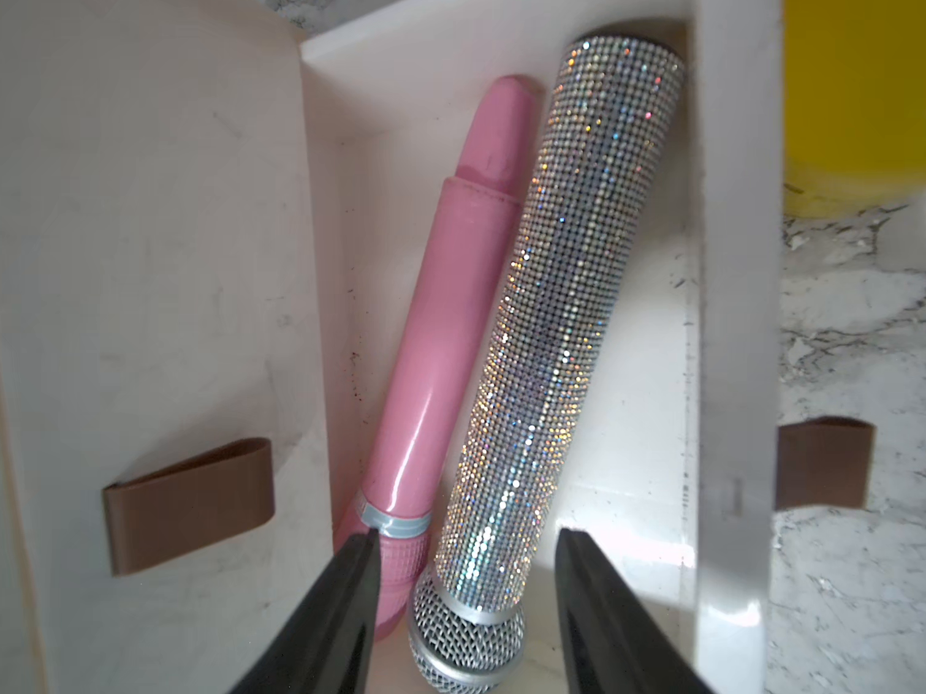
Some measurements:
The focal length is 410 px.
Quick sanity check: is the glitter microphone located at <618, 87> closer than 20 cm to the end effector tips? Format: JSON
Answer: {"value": true}
